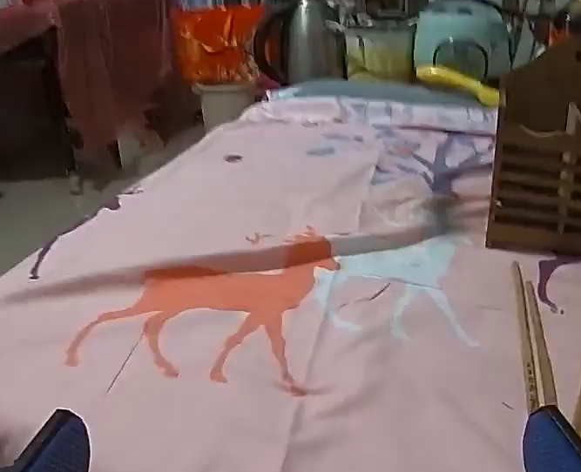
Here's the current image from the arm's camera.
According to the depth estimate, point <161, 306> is 17.2 inches from the camera.
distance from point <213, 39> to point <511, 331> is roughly 83.2 inches
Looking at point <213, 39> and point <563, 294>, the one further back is point <213, 39>.
